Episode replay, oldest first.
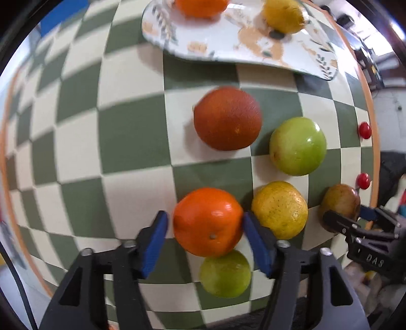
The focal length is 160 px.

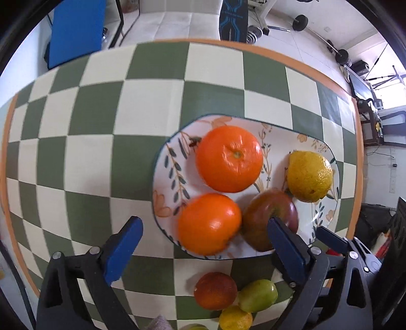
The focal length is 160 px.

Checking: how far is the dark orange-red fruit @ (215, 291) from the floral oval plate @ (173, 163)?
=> 156mm.
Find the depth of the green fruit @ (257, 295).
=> 158mm.
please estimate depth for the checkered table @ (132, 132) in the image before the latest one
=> 143mm.
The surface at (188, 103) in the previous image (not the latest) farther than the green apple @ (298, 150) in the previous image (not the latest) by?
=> 35mm.
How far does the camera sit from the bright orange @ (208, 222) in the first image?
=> 114mm.
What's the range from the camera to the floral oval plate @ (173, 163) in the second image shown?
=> 157mm.
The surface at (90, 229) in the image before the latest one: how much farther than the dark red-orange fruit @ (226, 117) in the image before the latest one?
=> 50mm.
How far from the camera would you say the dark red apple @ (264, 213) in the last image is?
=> 141mm.
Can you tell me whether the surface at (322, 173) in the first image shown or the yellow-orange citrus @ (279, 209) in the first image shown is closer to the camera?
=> The yellow-orange citrus @ (279, 209) in the first image shown.
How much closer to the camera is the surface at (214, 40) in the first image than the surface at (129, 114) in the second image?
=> 35mm.
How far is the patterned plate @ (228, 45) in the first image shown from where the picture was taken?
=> 133mm.
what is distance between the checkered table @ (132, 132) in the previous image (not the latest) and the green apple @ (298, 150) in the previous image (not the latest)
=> 156mm.
